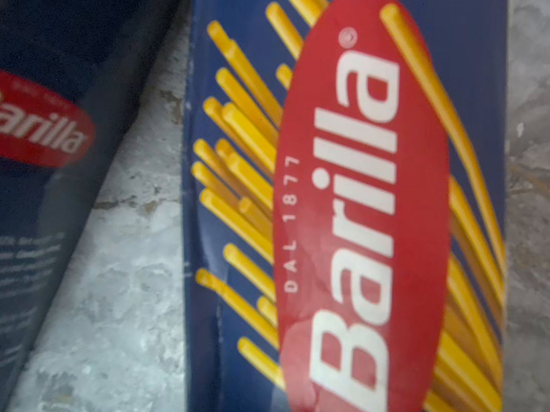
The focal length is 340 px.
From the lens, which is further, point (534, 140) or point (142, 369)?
point (142, 369)

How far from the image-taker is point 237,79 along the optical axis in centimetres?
6.8

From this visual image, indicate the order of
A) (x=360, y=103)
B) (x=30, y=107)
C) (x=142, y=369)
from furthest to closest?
(x=142, y=369)
(x=30, y=107)
(x=360, y=103)

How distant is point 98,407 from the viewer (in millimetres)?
116

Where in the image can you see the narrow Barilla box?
[339,229]

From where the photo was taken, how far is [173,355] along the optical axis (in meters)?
0.11

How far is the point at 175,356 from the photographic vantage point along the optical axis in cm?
11.1

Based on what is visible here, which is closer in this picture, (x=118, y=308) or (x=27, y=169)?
(x=27, y=169)

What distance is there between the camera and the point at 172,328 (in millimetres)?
112

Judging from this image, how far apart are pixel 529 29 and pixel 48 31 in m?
0.12

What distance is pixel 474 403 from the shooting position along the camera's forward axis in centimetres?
5.2

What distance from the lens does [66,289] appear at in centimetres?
12.2

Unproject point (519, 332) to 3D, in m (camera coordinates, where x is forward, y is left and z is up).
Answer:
(0.087, -0.070, -0.034)

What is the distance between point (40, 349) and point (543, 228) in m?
0.16

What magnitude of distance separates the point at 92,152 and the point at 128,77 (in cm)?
2.3

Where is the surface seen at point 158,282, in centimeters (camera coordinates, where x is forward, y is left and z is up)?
(11.4, 3.5, -2.2)

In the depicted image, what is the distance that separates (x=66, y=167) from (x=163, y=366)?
60 mm

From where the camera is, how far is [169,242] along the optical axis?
0.375ft
